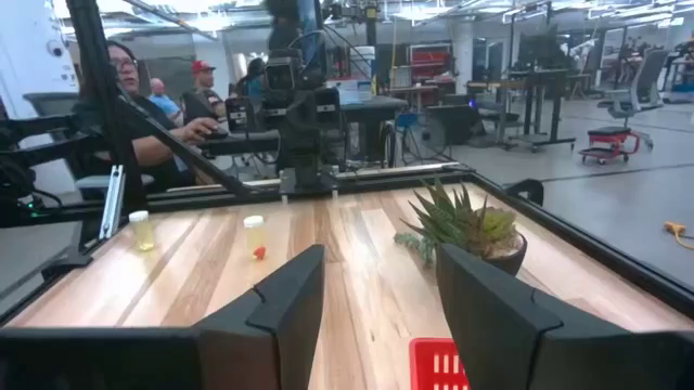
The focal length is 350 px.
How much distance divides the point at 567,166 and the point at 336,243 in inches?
150.74

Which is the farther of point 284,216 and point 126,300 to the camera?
point 284,216

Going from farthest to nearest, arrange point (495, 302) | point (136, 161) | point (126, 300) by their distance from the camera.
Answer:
1. point (136, 161)
2. point (126, 300)
3. point (495, 302)

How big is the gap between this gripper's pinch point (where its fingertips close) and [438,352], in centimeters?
18.9

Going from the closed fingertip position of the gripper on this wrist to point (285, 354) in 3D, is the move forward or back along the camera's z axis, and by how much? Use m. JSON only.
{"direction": "back", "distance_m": 0.045}

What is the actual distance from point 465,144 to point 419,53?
1.184 meters

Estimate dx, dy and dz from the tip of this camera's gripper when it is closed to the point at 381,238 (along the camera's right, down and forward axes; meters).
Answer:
(0.043, 0.048, 0.457)

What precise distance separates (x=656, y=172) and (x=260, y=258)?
4147 mm

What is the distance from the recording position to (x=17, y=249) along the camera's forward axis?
8.847 feet

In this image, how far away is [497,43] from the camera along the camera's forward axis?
4067mm

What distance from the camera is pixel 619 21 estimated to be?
3772 millimetres

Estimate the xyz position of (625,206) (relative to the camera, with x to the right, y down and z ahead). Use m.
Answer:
(2.122, 0.067, 2.673)

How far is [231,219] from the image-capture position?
68.5 cm

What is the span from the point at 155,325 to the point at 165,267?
145 mm

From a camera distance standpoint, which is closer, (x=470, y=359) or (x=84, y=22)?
(x=470, y=359)

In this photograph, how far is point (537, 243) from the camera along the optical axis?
51.8 centimetres

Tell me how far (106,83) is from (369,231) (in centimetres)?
56.1

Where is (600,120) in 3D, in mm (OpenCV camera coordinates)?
(2877, -878, 3986)

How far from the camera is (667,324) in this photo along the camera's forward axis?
0.346 meters

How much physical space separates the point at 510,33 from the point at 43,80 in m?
4.776

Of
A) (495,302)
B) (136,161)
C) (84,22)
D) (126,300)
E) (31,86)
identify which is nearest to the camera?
(495,302)

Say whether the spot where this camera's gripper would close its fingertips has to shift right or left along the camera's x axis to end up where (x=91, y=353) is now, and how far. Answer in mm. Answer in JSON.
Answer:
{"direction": "left", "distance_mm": 37}

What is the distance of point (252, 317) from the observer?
0.201ft

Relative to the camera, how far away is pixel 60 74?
3246 mm

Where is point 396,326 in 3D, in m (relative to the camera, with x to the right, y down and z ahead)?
(0.051, 0.135, 0.369)

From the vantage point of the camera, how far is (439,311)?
38.9cm

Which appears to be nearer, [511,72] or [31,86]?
[31,86]
